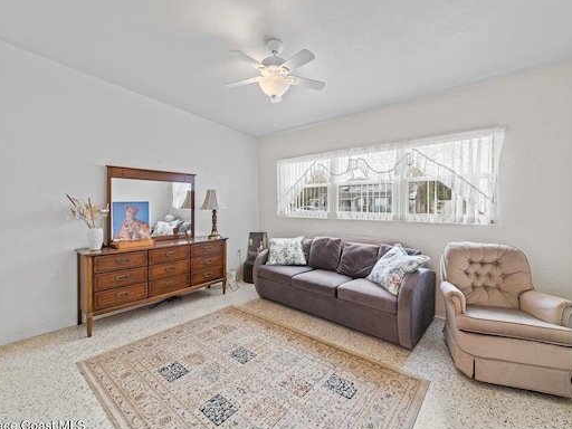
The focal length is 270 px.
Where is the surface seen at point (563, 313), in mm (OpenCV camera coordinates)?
(1963, 696, 1894)

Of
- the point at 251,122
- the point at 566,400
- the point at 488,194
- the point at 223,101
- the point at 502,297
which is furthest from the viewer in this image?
the point at 251,122

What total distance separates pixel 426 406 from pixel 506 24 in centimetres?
274

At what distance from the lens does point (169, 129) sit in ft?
12.2

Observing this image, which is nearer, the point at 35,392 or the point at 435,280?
the point at 35,392

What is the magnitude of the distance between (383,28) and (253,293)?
3.46 meters

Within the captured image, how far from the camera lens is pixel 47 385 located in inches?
79.3

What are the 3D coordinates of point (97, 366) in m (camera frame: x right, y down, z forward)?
(-1.49, 1.21, 2.22)

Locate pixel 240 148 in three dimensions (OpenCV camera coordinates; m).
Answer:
(-0.79, -1.17, 4.73)

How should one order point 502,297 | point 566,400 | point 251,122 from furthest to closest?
point 251,122
point 502,297
point 566,400

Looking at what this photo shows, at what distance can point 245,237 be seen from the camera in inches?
190

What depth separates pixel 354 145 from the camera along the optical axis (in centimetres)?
379

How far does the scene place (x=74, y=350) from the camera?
2.48m

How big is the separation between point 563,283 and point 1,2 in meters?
5.20

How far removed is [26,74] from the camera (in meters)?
2.63

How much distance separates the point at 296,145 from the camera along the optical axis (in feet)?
14.6

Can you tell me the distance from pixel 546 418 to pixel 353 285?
1565 mm

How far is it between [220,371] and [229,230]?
2.62 meters

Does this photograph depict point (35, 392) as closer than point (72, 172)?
Yes

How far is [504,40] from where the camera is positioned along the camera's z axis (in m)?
2.10

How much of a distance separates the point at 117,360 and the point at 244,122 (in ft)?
11.0

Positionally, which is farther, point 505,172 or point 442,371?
point 505,172

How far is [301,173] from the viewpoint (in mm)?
4399
